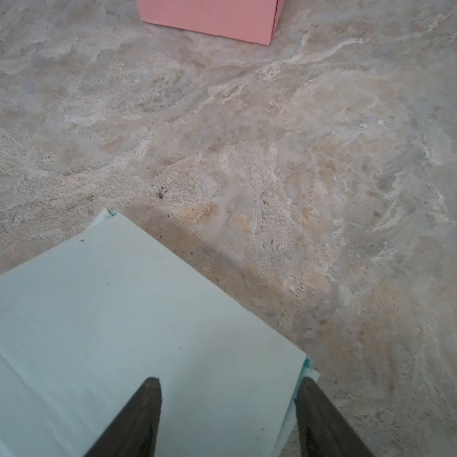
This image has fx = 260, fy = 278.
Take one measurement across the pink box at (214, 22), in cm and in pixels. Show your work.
Physical size ≈ 14.5 cm
Edges: (148, 22), (277, 22)
Apparent size = 277 - 148 = 129 px
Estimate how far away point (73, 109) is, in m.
0.26
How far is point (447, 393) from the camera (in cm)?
16.6
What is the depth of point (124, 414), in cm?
7.4
